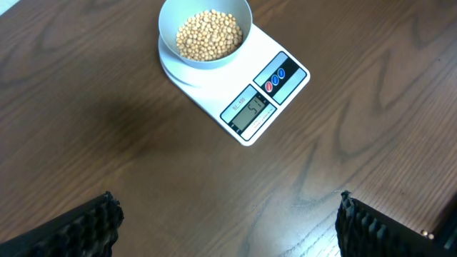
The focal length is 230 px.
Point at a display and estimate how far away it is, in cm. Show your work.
Pixel: (254, 107)
Endpoints: (236, 125), (260, 100)
Apparent size = √((260 - 236)² + (125 - 100)²) = 35 px
Real size ≈ 5.1 cm
Distance = focal length · real size / apparent size = 230 · 5.1 / 35 = 33.5 cm
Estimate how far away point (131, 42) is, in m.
0.38
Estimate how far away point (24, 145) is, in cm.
34.5
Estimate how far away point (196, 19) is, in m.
0.34
